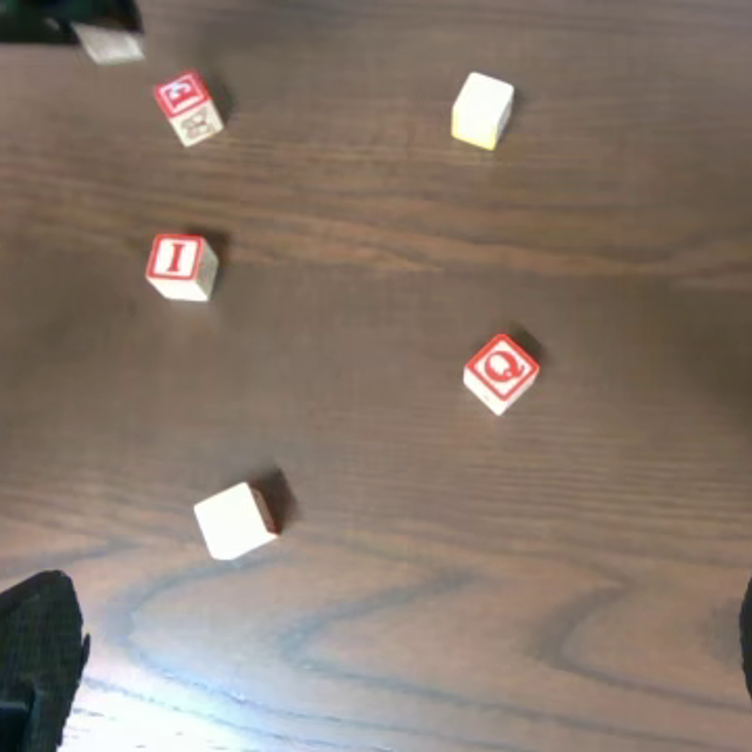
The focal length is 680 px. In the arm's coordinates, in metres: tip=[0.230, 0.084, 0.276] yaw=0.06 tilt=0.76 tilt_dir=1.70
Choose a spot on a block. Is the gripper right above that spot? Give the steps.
Block: pixel (502, 368)
Spot straight below the gripper: (437, 608)
Offset right in the picture ≈ 0.038 m
Offset up in the picture ≈ 0.125 m
Picture right, in the arm's axes = (cos(yaw), sin(yaw)) = (cos(0.06), sin(0.06)) = (0.998, 0.060)
Picture up, in the arm's axes = (-sin(yaw), cos(yaw)) = (-0.060, 0.998)
Move = offset right × picture right + offset up × picture up = 0.038 × (0.998, 0.060) + 0.125 × (-0.060, 0.998) = (0.030, 0.127) m
Goal = tip + move = (0.230, 0.084) + (0.030, 0.127) = (0.260, 0.211) m
Length of the move = √(0.030² + 0.127²) = 0.130 m
Lined up (within 0.02 m)? 0.130 ≥ 0.02, so no
